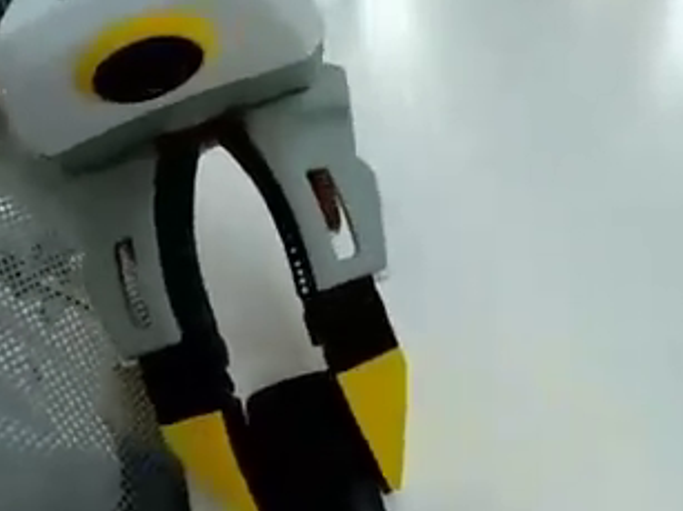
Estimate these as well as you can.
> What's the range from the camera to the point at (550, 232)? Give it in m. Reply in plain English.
The camera is separated from the point at (550, 232) by 0.216 metres.
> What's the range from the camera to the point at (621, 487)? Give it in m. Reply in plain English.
The camera is separated from the point at (621, 487) by 0.130 metres.
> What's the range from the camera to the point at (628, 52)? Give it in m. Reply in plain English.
The camera is separated from the point at (628, 52) by 0.373 metres.
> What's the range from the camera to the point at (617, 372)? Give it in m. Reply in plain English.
The camera is separated from the point at (617, 372) by 0.161 metres.
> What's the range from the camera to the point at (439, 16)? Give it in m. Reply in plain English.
The camera is separated from the point at (439, 16) by 0.439 metres.
